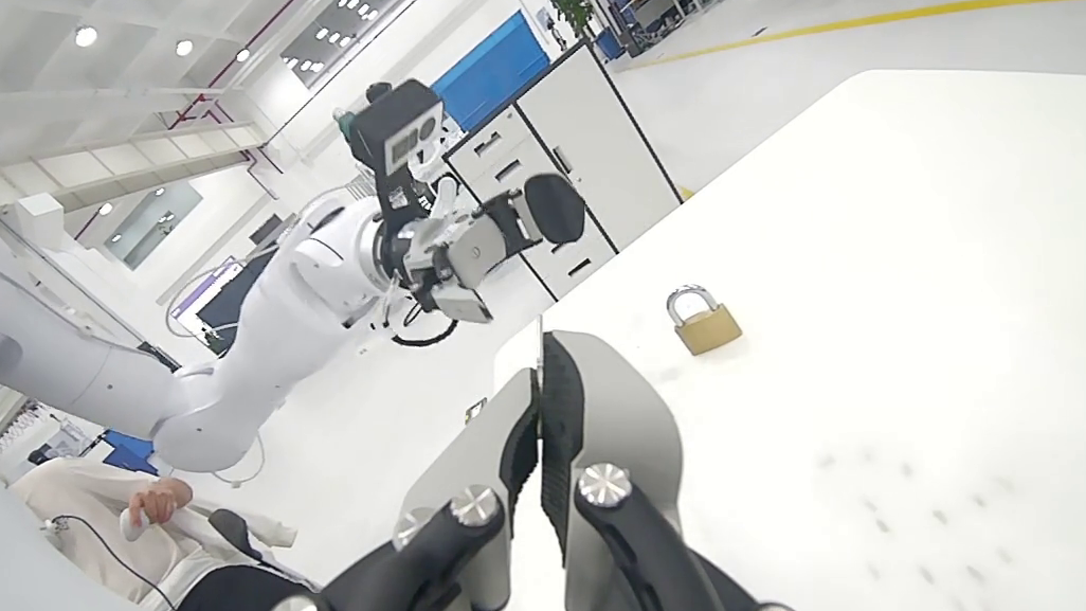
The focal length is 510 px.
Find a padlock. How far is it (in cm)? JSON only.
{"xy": [712, 326], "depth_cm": 41.0}
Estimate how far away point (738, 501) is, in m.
0.30
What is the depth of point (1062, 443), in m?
0.21
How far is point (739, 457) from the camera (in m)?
0.33
